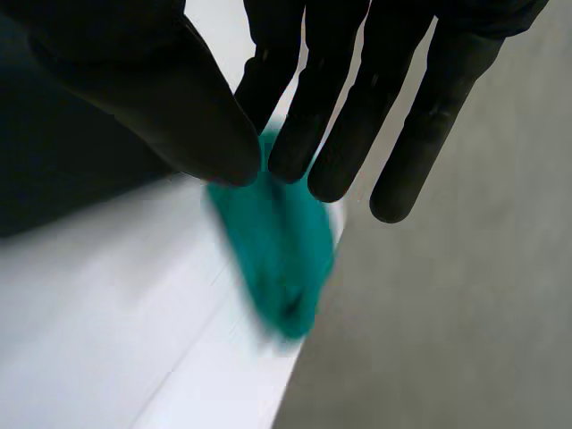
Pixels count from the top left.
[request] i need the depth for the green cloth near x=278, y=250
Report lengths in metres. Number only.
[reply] 0.298
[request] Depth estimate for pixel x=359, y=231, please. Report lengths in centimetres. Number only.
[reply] 72.6
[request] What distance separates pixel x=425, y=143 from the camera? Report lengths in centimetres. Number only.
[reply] 11.9
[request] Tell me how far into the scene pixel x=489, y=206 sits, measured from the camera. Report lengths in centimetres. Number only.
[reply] 62.4
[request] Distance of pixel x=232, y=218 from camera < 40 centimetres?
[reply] Yes
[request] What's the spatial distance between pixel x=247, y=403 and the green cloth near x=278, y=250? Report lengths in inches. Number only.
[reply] 5.1
